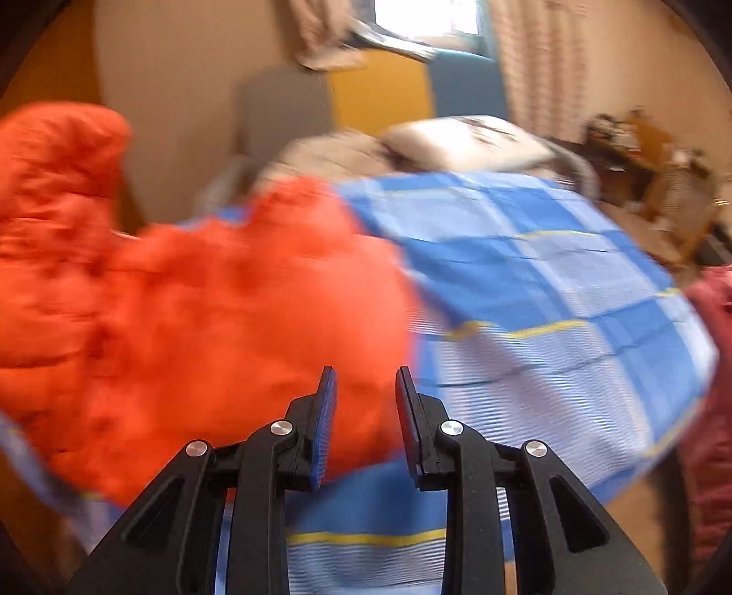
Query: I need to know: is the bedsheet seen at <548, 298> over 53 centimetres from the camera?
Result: No.
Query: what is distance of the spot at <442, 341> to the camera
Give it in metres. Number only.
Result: 0.23
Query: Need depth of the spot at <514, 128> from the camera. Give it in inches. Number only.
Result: 29
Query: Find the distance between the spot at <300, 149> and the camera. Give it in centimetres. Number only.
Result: 77
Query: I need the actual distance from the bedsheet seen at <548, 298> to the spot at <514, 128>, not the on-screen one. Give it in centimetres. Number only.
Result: 85
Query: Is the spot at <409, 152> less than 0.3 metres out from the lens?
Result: No.
